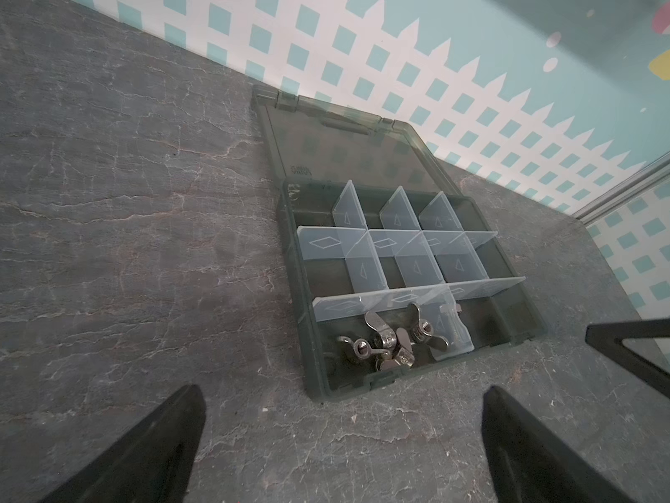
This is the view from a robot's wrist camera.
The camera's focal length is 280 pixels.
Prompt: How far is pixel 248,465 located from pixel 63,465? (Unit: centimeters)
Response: ~10.6cm

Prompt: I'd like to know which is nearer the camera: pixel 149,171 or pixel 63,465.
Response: pixel 63,465

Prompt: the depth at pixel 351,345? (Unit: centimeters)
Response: ~25.5cm

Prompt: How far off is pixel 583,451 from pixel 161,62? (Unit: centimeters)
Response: ~69.2cm

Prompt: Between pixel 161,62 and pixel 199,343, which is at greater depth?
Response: pixel 161,62

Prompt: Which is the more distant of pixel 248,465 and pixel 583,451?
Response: pixel 583,451

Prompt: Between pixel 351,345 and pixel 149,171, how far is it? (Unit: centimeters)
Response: ~25.7cm

